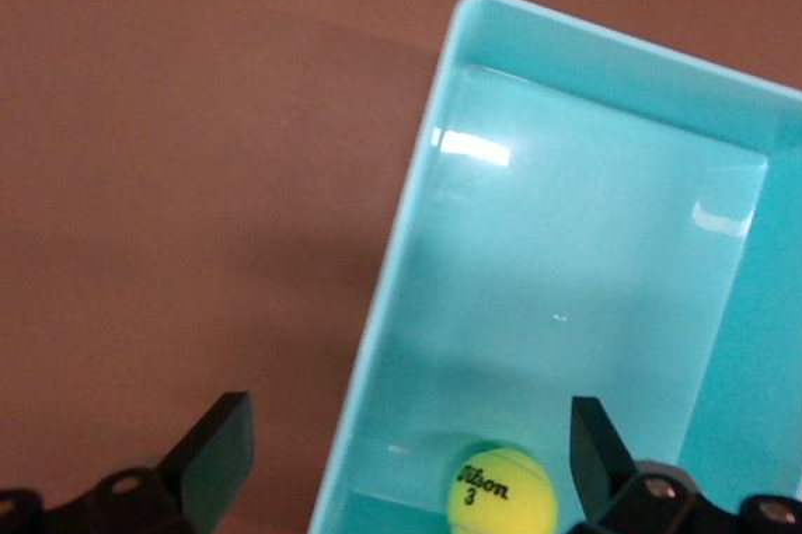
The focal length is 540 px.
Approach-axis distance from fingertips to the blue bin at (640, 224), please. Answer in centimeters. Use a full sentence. The blue bin at (640, 224) lies ahead of the gripper tips, along the gripper axis, by 20.7 cm.
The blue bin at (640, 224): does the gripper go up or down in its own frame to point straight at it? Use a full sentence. In the tool frame, the vertical direction toward the blue bin at (640, 224) is up.
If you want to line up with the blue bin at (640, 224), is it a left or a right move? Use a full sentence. Relative to the gripper, the blue bin at (640, 224) is on the right.
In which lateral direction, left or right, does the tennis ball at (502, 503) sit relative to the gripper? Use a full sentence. To reach the tennis ball at (502, 503), the hand has to go right.
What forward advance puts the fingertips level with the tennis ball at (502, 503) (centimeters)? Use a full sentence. The axial distance from the jaws to the tennis ball at (502, 503) is 13.4 cm.
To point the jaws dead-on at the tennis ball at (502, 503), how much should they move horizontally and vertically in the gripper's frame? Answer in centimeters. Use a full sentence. The in-plane displacement from the gripper axis to the tennis ball at (502, 503) amounts to 4.1 cm right and 12.6 cm down.
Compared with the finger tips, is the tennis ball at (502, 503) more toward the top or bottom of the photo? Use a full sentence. The tennis ball at (502, 503) is closer to the bottom edge than the finger tips.
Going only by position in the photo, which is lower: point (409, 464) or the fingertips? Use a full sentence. In the photo, point (409, 464) appears lower than the fingertips.
